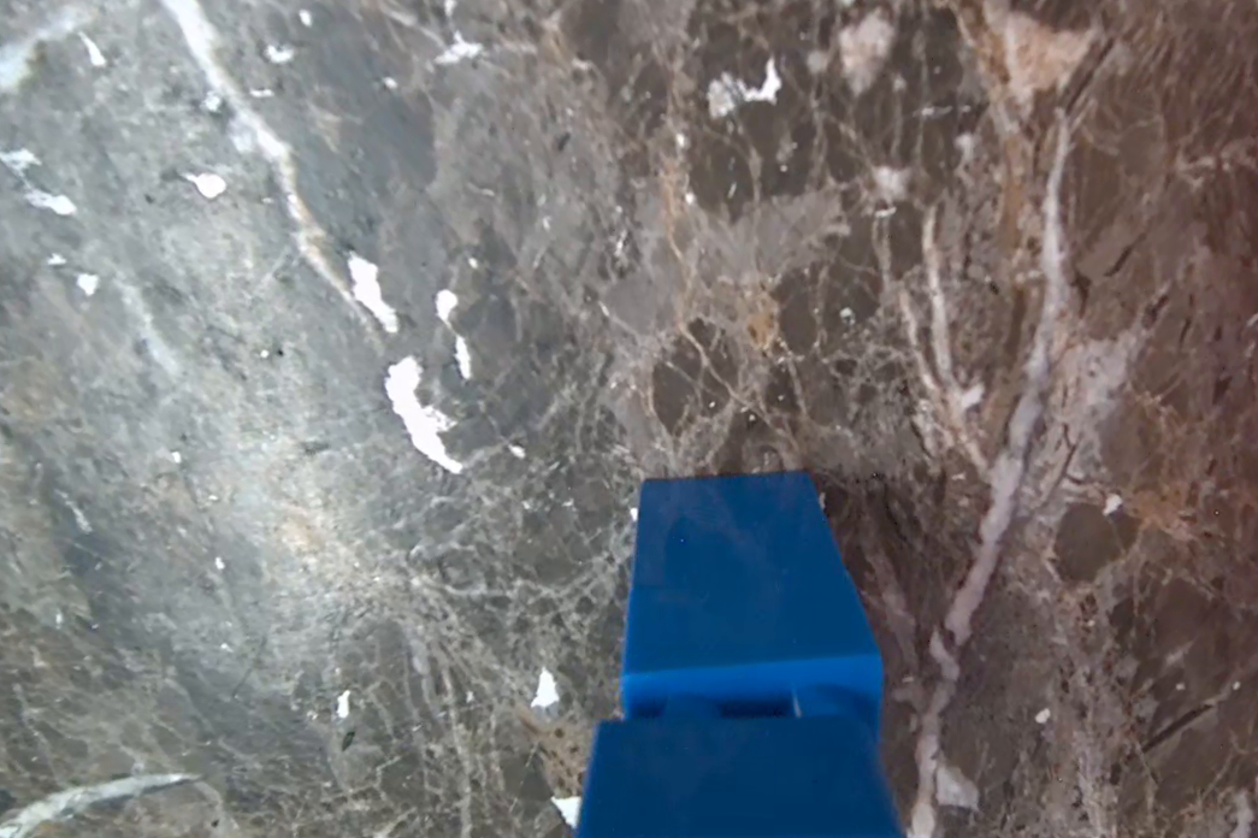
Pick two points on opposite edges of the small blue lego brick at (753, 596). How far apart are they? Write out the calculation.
Real size ≈ 3.2 cm
Endpoints: (631, 587), (860, 604)
Size in the image = √((860 - 631)² + (604 - 587)²) = 230 px
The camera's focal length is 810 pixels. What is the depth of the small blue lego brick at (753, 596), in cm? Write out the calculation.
Distance = focal length × real size / size in the image = 810 × 3.2 / 230 = 11.3 cm
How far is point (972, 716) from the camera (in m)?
0.172
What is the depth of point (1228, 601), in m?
0.166
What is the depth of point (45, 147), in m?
0.128
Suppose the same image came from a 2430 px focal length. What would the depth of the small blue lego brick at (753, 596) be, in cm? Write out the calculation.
Distance = focal length × real size / size in the image = 2430 × 3.2 / 230 = 33.8 cm
